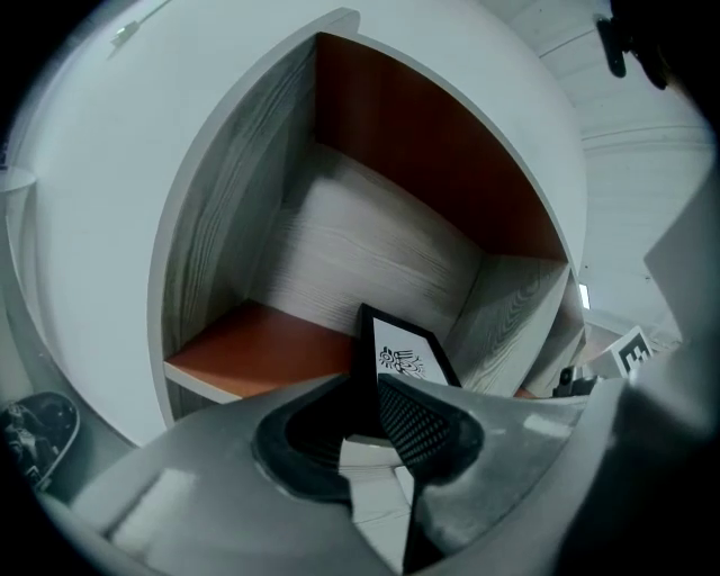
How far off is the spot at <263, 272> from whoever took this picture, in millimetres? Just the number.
173
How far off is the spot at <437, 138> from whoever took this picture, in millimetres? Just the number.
96
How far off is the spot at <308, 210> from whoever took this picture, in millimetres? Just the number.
170
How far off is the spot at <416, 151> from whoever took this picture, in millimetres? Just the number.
119
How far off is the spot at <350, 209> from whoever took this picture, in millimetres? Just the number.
181
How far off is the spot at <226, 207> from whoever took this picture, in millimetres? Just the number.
75
